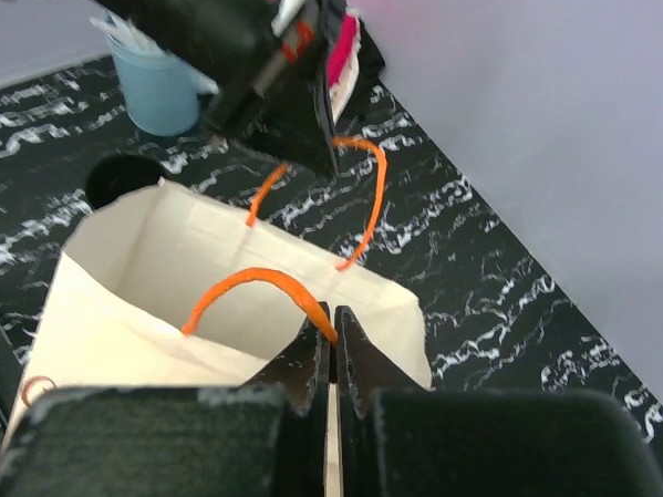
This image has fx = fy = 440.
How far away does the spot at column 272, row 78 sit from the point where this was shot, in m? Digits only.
0.232
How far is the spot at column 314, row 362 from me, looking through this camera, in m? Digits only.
0.093
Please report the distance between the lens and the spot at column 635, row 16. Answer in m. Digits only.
0.458
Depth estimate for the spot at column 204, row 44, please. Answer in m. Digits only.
0.226
